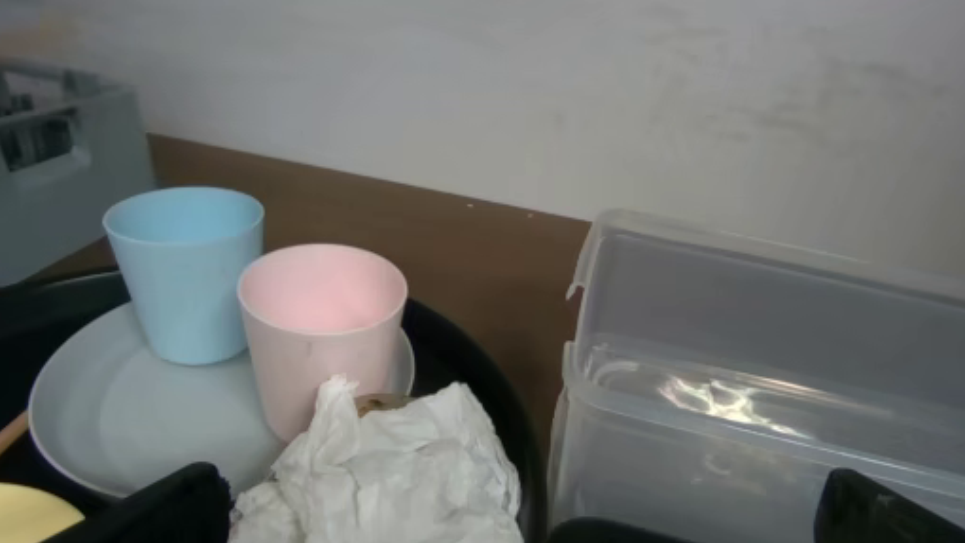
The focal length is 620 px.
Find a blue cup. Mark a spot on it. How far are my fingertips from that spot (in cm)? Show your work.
Where the fingertips would meet: at (517, 498), depth ≈ 9.5 cm
Blue cup: at (165, 226), depth ≈ 34.2 cm
Ahead = object depth - fingertip depth = 34.2 - 9.5 = 24.7 cm
Right of the fingertips ≈ -19.8 cm
Down from the fingertips ≈ -6.1 cm
Distance = √(ahead² + right² + down²) = √(24.7² + (-19.8)² + (-6.1)²) = 32.2 cm
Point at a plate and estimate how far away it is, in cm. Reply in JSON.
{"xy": [135, 415], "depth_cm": 31.6}
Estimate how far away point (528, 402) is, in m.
0.378
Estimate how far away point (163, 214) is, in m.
0.342
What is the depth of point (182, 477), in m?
0.085
